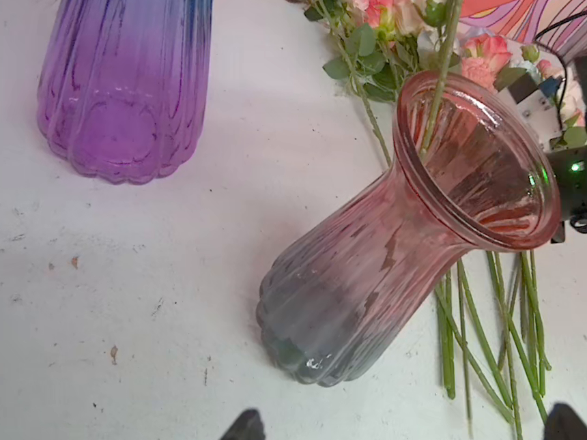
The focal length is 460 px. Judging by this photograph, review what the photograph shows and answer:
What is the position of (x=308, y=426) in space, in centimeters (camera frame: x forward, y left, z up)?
(34.1, -1.5, -13.4)

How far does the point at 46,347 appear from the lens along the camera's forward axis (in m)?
0.32

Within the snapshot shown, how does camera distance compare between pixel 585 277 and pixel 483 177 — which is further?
pixel 585 277

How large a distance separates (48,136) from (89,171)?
0.106 ft

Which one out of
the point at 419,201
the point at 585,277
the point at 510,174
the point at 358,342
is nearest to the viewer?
the point at 419,201

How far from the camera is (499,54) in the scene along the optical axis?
0.57m

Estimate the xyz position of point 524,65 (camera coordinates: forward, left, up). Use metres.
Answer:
(0.579, -0.325, 0.204)

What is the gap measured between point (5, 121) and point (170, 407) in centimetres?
22.2

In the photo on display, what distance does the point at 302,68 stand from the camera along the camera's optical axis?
1.704ft

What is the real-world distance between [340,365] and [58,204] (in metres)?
0.22

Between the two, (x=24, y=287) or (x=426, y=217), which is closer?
(x=426, y=217)

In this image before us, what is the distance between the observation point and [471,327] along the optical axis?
42.9 centimetres

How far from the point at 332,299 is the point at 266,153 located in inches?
7.62

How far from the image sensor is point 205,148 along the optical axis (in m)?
0.42

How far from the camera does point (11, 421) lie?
298 mm

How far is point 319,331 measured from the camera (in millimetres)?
302

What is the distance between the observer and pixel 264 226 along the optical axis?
405mm

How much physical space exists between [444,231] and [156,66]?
20.3cm

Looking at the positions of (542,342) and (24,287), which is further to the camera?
(542,342)

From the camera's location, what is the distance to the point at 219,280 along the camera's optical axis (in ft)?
1.22

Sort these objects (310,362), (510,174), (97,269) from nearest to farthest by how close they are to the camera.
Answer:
(510,174)
(310,362)
(97,269)

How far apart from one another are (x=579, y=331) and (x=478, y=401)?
18.4 centimetres

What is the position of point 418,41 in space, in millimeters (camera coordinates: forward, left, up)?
(567, -164, 220)
